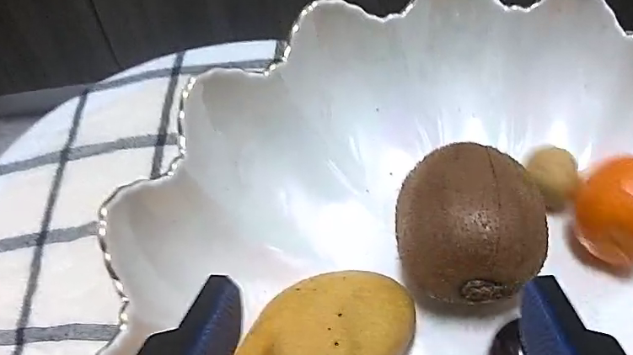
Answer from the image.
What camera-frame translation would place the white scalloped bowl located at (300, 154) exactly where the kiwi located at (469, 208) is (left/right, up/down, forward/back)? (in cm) Right 6.4 centimetres, then down 1.8 centimetres, then back 4.8 centimetres
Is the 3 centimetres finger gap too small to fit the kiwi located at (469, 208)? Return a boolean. True
